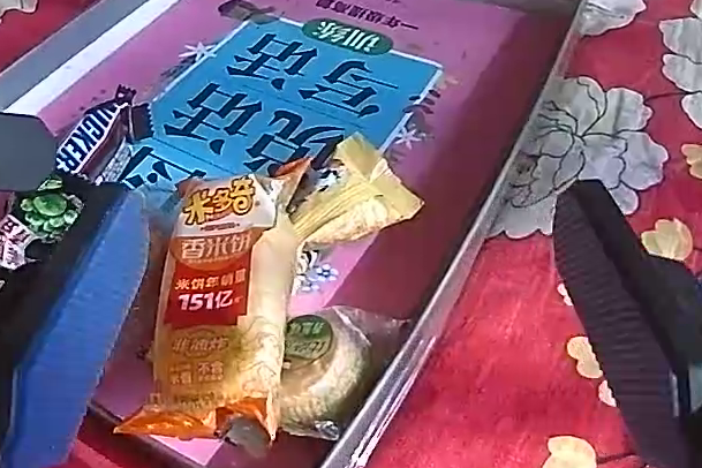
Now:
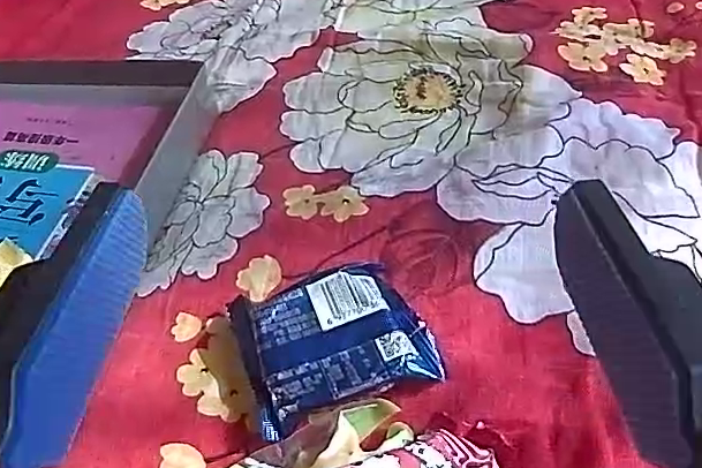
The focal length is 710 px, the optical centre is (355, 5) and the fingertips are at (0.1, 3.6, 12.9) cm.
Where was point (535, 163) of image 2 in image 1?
out of view
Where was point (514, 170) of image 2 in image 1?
out of view
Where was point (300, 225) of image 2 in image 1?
out of view
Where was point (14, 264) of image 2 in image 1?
[368, 170]
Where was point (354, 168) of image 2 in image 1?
out of view
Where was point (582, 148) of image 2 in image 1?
out of view
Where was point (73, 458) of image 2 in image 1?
[419, 435]
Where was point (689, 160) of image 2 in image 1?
out of view
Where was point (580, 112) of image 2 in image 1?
out of view
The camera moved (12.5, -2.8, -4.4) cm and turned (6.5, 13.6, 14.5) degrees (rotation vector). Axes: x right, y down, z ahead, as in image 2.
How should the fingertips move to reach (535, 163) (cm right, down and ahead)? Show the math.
Match in image 1: out of view, so can't triangulate
Depth by eye ≈ 31.6 cm
Right of the camera ≈ 8.3 cm
Down from the camera ≈ 7.3 cm
Offset = (right, down, depth) - fingertips = (8.3, 7.3, 31.6) - (0.1, 3.6, 12.9) = (8.2, 3.7, 18.7) cm
If I closed now, would that point be between the fingertips? no
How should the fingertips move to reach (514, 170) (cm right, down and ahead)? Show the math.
Match in image 1: out of view, so can't triangulate
Depth by eye ≈ 31.5 cm
Right of the camera ≈ 7.3 cm
Down from the camera ≈ 7.6 cm
Offset = (right, down, depth) - fingertips = (7.3, 7.6, 31.5) - (0.1, 3.6, 12.9) = (7.2, 4.0, 18.6) cm
If I closed now, would that point be between the fingertips? no
